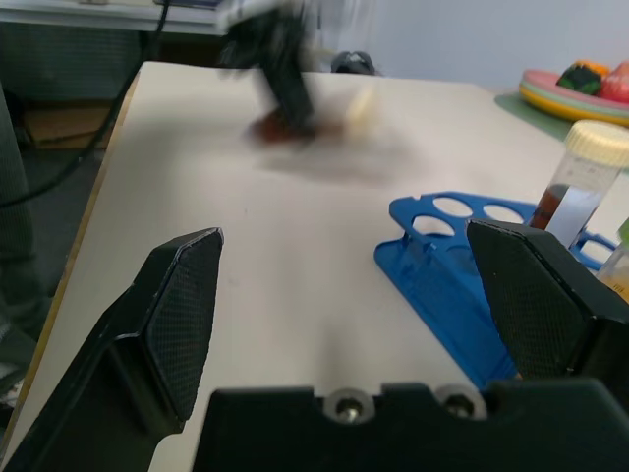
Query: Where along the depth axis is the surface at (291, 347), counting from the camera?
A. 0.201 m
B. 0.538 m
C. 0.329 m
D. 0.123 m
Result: A
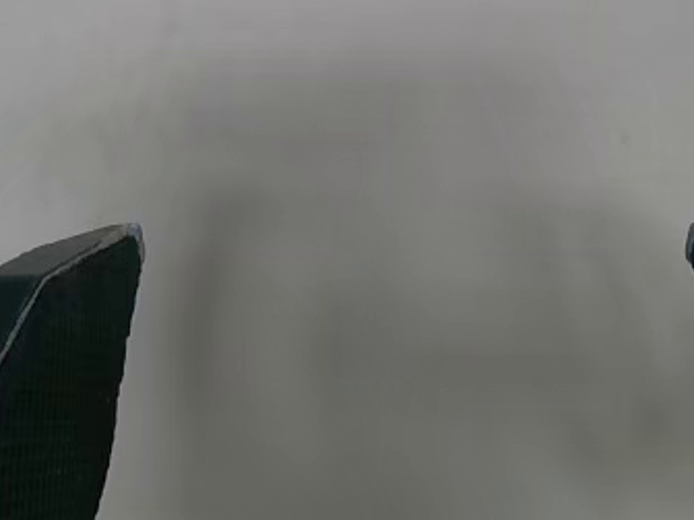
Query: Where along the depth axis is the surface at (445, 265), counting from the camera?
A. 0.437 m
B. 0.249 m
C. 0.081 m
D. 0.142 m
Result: D
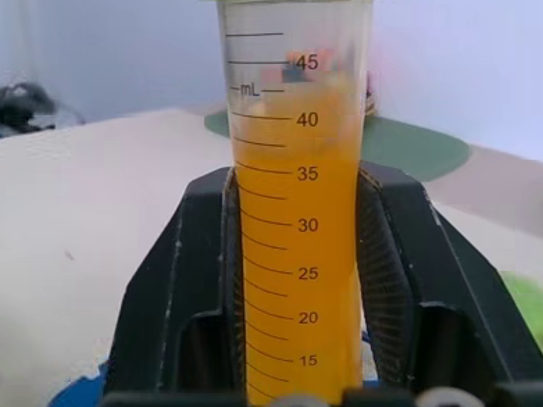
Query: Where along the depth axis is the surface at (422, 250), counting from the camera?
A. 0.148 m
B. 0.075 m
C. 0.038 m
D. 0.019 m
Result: B
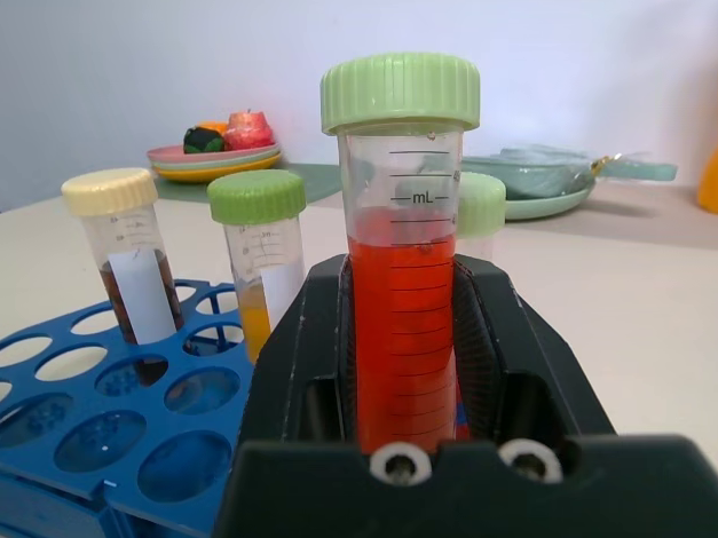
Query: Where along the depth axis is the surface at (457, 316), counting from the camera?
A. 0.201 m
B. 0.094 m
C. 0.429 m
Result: B
